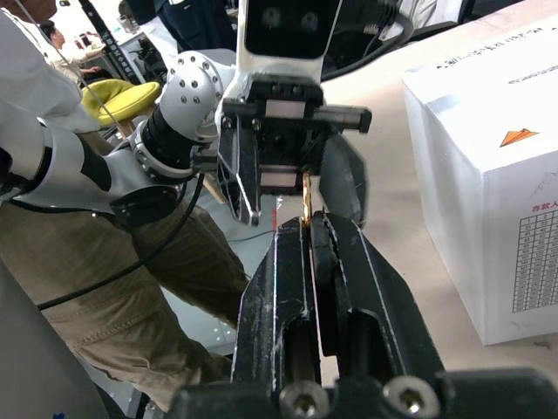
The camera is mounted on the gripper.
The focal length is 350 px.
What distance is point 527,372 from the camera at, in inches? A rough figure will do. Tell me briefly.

The z-distance from the camera to point 527,372 is 2 inches.

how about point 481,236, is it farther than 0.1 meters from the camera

Yes

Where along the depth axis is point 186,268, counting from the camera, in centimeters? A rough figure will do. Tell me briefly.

The z-distance from the camera to point 186,268 is 77 centimeters.

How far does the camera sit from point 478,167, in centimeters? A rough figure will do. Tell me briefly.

The camera is separated from point 478,167 by 14 centimeters.

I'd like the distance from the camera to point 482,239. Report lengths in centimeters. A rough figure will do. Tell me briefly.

The camera is separated from point 482,239 by 16 centimeters.

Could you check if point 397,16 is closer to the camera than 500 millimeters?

Yes

